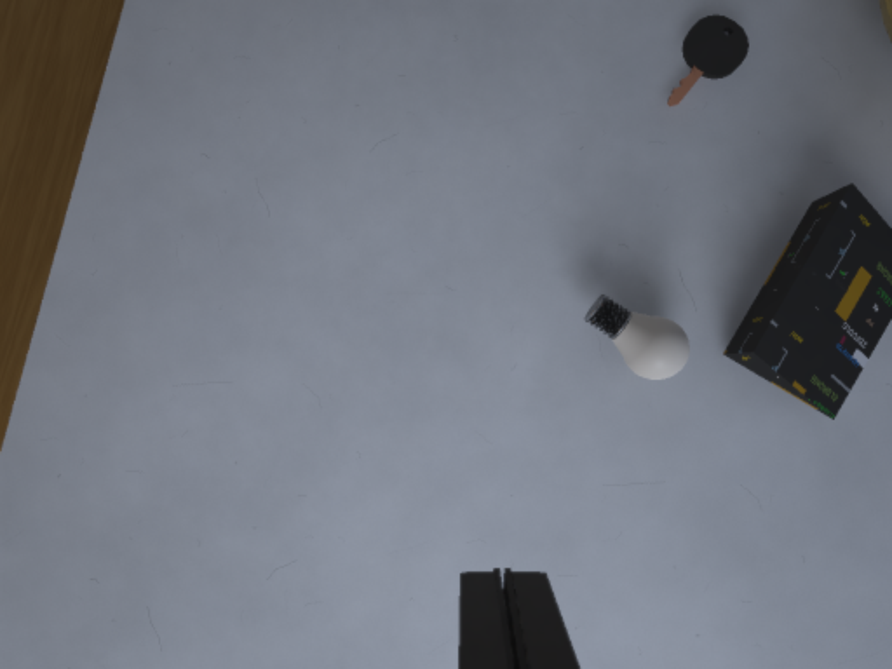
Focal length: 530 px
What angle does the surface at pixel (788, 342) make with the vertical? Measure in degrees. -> 66
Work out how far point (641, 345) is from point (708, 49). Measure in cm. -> 14.0
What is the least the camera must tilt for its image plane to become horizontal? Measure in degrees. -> 4
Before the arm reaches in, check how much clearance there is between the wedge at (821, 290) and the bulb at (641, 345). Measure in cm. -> 2.1
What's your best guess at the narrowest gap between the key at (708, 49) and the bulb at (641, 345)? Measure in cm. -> 9.3
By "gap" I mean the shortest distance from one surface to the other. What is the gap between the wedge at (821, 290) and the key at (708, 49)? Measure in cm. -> 6.7
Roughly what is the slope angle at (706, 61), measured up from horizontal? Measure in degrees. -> 1
